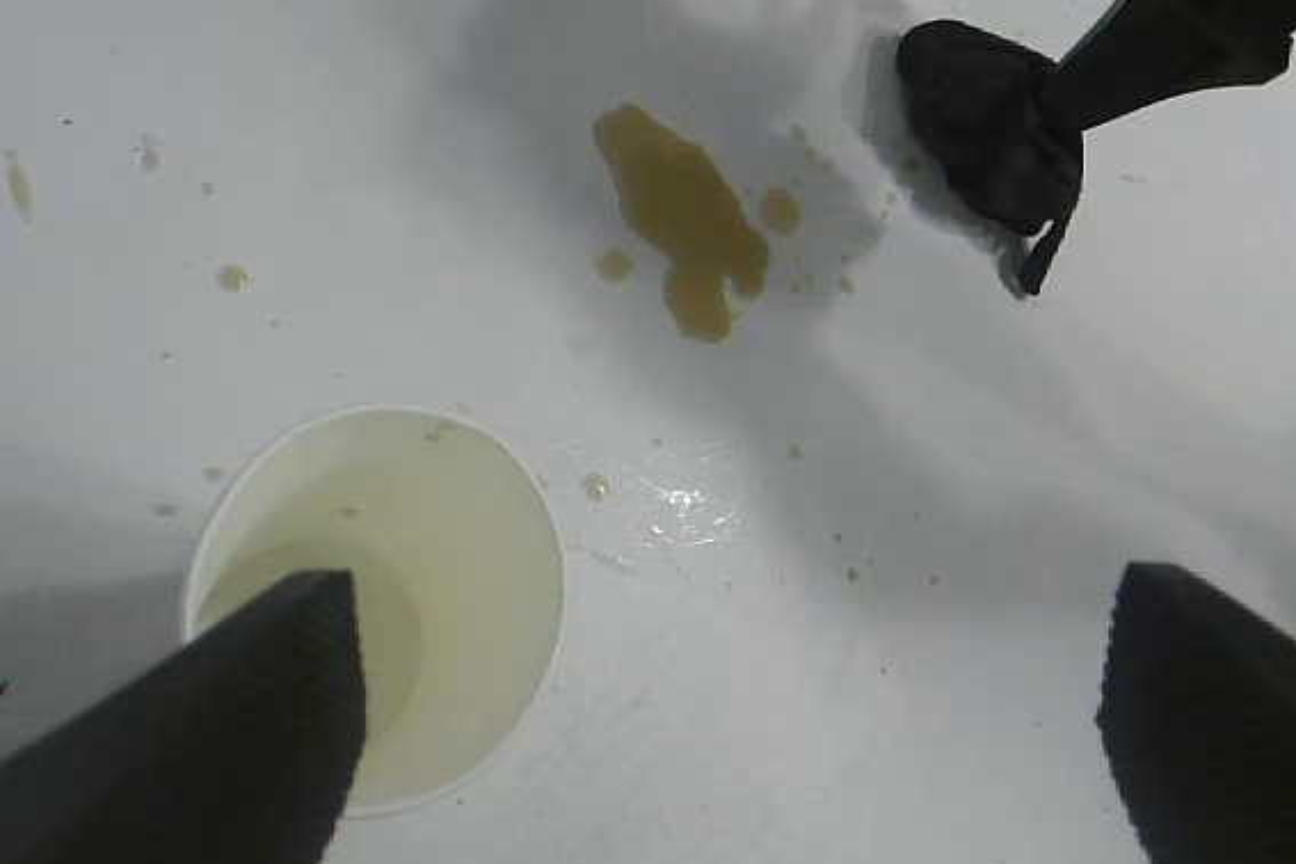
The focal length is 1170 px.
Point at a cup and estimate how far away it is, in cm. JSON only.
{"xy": [408, 499], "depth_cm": 26.3}
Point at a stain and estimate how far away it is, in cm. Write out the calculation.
Position in the image: (677, 197)
Edge pixels: (635, 105), (726, 292)
Size in pixels = √((726 - 635)² + (292 - 105)²) = 208 px
Real size ≈ 7.1 cm
Depth = focal length × real size / size in pixels = 1170 × 7.1 / 208 = 39.9 cm
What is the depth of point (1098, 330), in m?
0.479
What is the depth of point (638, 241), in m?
0.378
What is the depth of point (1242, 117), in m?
0.589
